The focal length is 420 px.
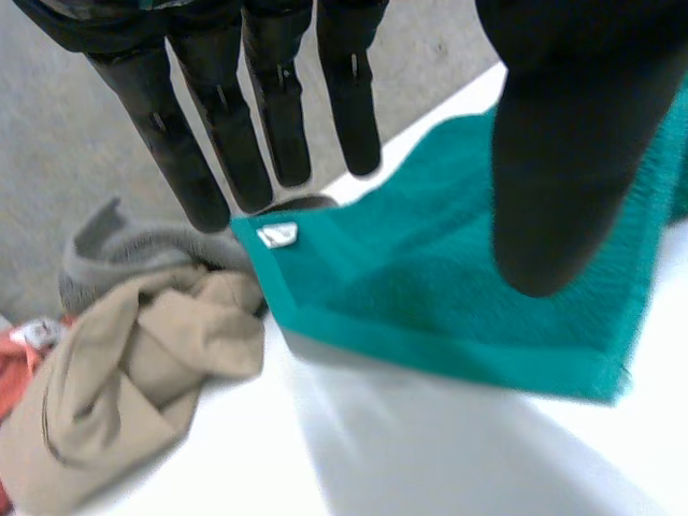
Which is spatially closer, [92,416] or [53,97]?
[92,416]

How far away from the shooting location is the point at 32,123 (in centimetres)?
55.2

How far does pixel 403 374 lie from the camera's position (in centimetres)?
22.8

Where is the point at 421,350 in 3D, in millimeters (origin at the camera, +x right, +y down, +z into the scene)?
(42, 49, 229)

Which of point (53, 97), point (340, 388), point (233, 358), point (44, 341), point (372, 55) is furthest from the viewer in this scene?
point (372, 55)

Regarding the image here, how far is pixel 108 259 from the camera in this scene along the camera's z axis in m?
0.333

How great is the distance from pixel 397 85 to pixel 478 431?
0.638m

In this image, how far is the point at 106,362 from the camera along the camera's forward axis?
0.918 feet

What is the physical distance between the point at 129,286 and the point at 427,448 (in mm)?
231

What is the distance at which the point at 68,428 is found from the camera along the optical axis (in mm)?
243

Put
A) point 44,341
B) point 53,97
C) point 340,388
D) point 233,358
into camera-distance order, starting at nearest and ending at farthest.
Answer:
1. point 340,388
2. point 233,358
3. point 44,341
4. point 53,97

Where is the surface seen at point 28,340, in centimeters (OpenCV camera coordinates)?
(-27.6, 6.9, 36.4)

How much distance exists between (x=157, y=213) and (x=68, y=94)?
0.189 meters

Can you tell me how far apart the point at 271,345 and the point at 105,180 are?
0.425m

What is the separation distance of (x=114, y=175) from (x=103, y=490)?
0.452 meters

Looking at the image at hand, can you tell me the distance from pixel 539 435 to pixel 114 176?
62.3cm

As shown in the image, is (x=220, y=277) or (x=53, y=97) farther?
(x=53, y=97)

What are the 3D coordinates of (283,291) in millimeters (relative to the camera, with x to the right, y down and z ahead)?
(-47, 23, 319)

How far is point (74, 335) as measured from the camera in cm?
27.6

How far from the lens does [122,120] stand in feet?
1.913

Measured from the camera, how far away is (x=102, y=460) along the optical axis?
0.842 feet

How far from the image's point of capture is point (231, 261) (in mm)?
364

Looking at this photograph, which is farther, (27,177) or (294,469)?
(27,177)
